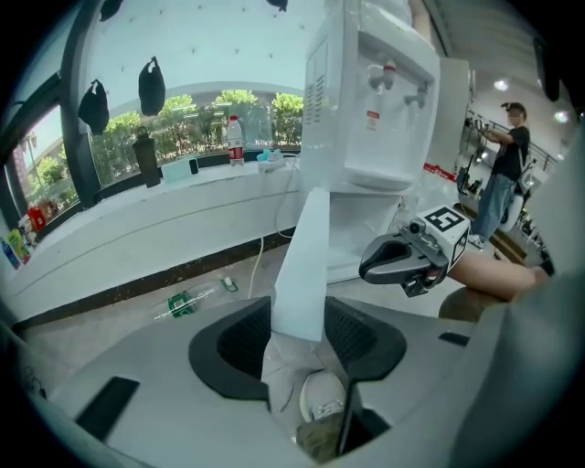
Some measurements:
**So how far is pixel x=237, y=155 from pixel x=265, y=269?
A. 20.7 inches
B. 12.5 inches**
A.

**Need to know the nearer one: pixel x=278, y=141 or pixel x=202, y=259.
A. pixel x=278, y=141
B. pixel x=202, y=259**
B.

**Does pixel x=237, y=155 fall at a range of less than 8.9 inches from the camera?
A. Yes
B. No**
B.

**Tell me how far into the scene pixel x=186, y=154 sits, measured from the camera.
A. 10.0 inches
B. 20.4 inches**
B.

